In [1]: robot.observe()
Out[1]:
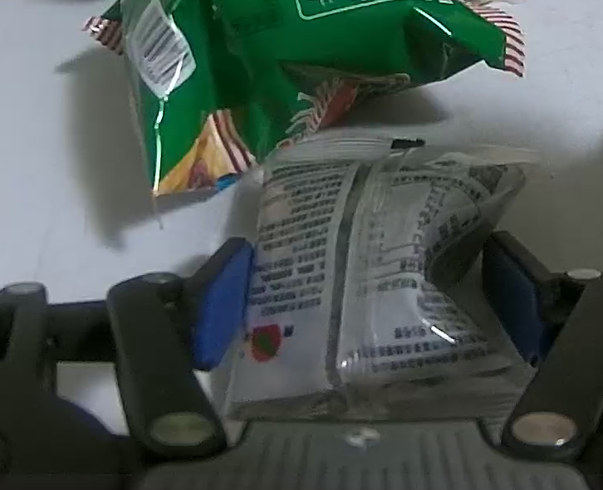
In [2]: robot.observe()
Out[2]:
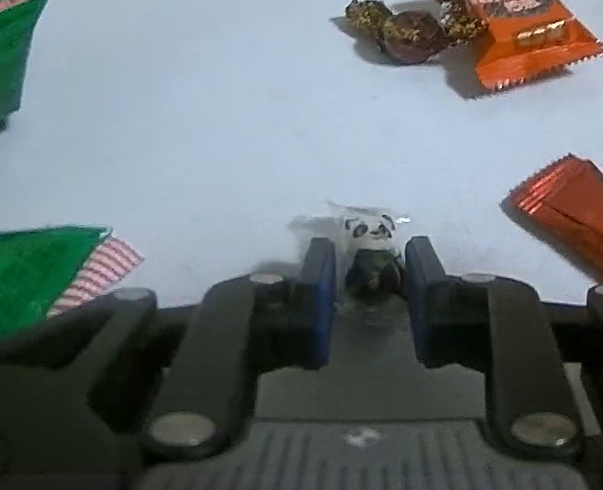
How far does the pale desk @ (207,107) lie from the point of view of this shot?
approx. 22.8 centimeters
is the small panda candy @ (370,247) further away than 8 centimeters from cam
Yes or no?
yes
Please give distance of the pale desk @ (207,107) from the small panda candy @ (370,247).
approx. 10.6 centimeters
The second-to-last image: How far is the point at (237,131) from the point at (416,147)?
approx. 5.6 centimeters
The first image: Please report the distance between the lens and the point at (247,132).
approx. 17.6 centimeters
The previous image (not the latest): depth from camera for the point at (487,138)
approx. 19.7 centimeters
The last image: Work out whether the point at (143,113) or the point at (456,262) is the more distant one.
the point at (143,113)
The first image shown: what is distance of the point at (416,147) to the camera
approx. 14.6 centimeters
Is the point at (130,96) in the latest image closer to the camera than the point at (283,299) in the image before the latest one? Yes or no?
no
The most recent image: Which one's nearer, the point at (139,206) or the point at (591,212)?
the point at (591,212)
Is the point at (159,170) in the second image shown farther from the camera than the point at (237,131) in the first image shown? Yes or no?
yes
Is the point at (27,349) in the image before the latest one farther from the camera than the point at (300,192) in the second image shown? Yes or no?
no
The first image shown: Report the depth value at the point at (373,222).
approx. 13.2 centimeters
